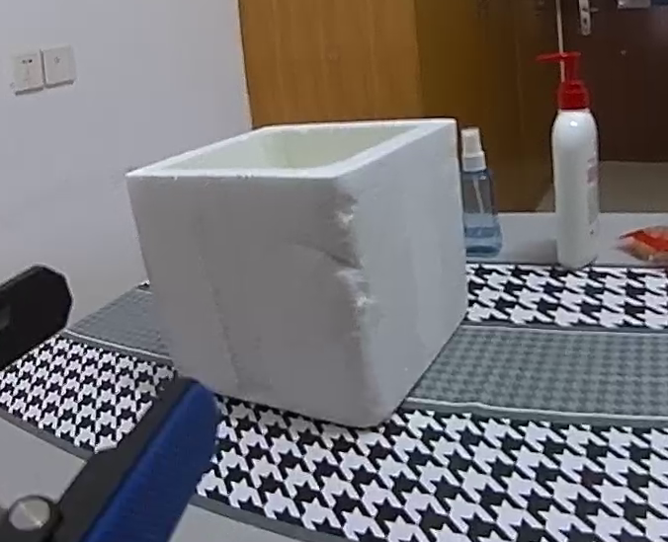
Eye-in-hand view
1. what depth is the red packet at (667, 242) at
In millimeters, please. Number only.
501
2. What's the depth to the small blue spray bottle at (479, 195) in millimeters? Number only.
594
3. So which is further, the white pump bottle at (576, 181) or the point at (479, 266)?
point at (479, 266)
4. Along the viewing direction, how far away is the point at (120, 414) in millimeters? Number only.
431
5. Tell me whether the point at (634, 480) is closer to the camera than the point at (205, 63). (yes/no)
yes
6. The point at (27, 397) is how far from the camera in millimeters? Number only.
467
